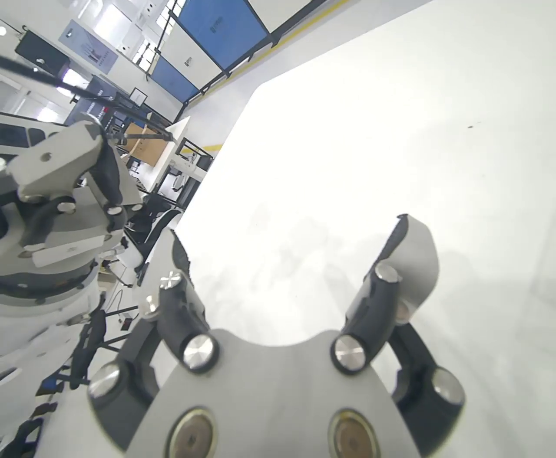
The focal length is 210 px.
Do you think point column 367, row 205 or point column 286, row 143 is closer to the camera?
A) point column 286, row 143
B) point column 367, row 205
B

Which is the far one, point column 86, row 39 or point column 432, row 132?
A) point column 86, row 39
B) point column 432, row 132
A

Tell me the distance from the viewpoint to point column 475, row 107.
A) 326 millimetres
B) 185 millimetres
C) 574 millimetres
B

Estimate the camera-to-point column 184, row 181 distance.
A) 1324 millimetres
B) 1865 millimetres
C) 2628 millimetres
C

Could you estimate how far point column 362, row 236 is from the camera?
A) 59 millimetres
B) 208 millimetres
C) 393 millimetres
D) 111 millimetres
B

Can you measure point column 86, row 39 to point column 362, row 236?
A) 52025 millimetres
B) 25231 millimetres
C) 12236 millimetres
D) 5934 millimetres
D

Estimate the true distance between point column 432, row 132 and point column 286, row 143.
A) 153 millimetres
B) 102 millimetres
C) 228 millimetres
C

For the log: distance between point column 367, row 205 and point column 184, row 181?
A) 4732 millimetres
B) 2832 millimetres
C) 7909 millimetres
B

